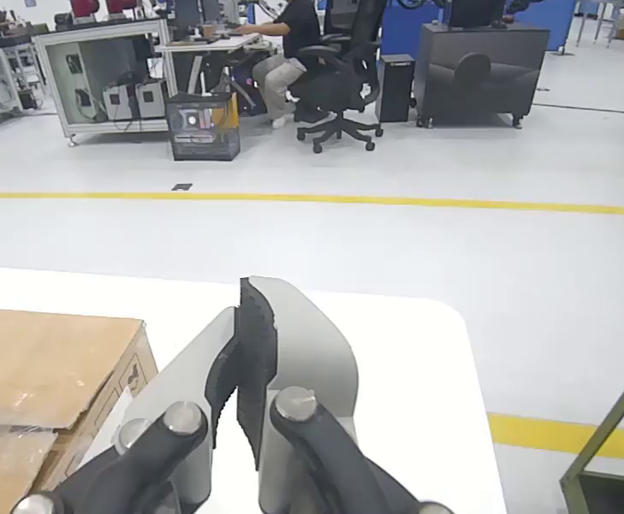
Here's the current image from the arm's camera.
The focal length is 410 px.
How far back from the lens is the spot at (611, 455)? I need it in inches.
approx. 42.0 inches

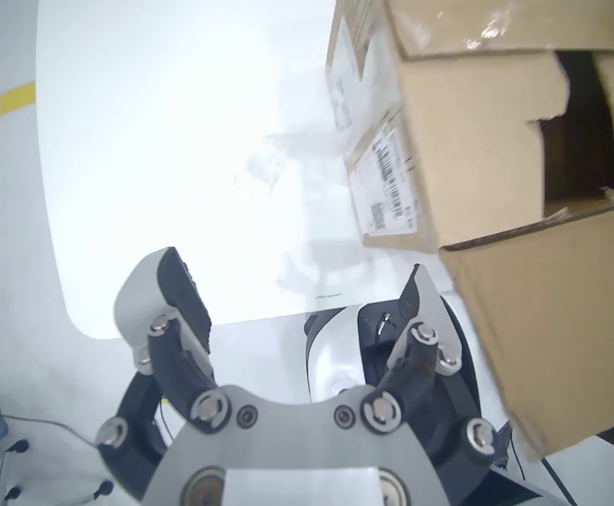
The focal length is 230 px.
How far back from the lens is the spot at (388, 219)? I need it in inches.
approx. 8.0 inches

